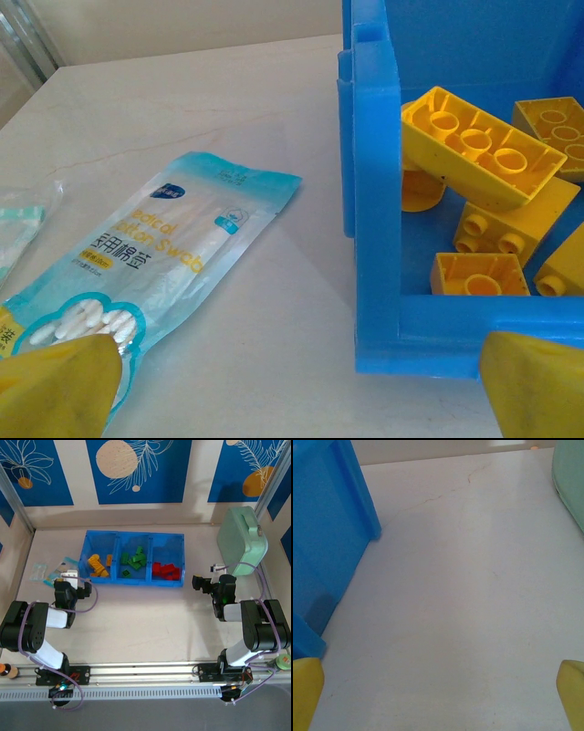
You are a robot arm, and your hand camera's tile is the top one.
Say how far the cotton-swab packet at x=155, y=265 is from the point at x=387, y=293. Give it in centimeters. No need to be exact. 13 centimeters
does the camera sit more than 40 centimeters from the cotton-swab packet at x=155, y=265 no
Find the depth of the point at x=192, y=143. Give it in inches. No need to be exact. 11 inches
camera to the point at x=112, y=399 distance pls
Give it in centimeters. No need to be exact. 9 centimeters
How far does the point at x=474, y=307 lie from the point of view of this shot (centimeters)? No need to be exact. 10 centimeters
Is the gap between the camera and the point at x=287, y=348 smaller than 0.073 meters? no
